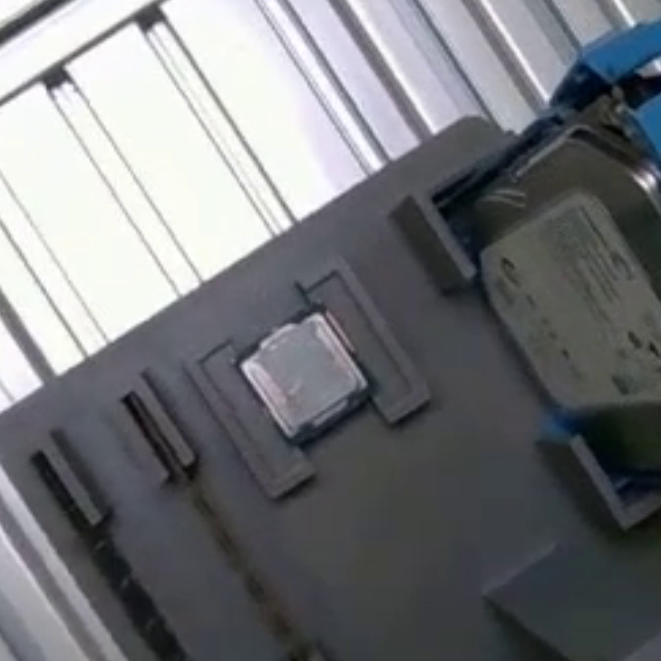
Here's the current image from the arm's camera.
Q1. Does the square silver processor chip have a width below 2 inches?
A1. Yes.

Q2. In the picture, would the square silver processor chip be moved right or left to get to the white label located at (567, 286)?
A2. right

